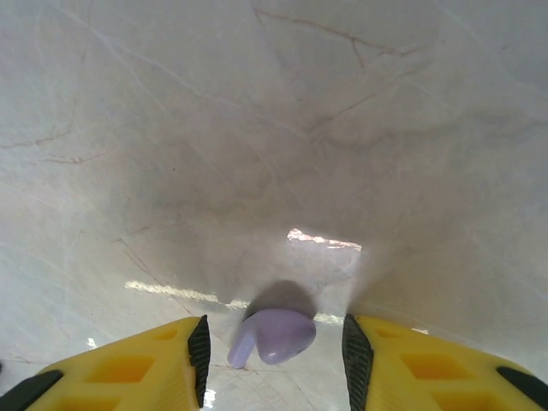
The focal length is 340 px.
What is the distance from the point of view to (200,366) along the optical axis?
84mm

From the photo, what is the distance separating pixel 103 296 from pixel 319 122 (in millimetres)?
87

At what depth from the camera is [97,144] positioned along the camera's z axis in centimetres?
7.8

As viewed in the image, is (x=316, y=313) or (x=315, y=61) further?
(x=316, y=313)

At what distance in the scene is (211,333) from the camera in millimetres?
105

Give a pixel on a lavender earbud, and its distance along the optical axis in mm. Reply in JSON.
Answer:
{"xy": [272, 336], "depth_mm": 88}

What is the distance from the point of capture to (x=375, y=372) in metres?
0.07

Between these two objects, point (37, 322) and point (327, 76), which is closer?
point (327, 76)

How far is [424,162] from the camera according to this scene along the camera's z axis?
66 mm

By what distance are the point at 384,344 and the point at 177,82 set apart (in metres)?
0.07

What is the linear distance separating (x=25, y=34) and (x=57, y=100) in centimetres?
1.3

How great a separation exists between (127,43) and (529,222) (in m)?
0.09

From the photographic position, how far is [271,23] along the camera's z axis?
0.06 meters

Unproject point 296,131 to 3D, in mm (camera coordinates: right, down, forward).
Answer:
(5, -15, 68)

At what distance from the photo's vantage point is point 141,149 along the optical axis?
77 millimetres

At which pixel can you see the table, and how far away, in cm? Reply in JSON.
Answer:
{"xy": [257, 128], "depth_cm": 6.9}

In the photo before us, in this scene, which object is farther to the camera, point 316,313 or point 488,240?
point 316,313

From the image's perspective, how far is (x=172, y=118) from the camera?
0.07 meters

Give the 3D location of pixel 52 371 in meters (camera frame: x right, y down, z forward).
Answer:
(-0.041, 0.031, 0.063)
